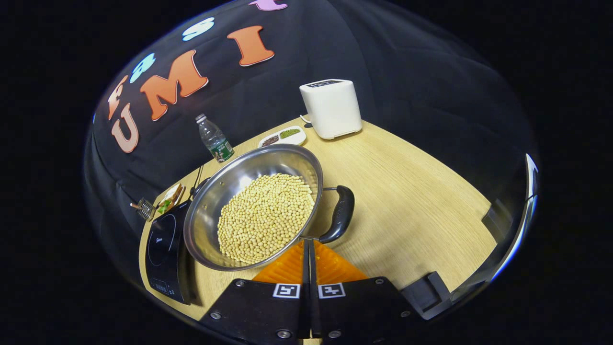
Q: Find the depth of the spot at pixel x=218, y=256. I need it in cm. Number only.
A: 17.1
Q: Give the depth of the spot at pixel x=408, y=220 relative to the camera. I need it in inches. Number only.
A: 6.4
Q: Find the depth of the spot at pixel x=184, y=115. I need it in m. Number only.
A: 0.480
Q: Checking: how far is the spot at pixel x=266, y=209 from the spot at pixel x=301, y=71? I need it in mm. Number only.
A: 715
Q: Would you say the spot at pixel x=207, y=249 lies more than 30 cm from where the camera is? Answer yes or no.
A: No
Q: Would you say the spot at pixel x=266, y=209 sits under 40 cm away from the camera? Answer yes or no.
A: Yes
